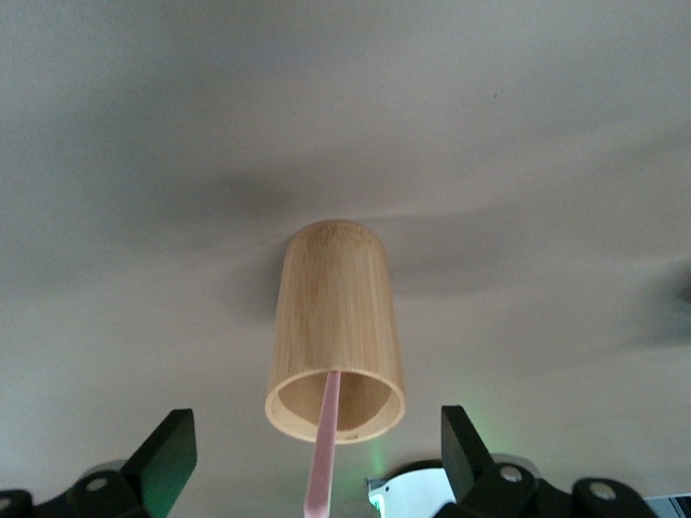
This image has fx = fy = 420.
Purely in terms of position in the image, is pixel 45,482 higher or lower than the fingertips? lower
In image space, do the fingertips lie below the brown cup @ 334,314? yes
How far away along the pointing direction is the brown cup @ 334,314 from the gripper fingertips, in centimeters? 7.5 centimeters
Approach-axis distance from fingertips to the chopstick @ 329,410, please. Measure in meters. 0.016 meters
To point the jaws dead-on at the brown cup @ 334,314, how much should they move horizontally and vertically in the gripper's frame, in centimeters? right by 0.4 centimeters, up by 2.1 centimeters
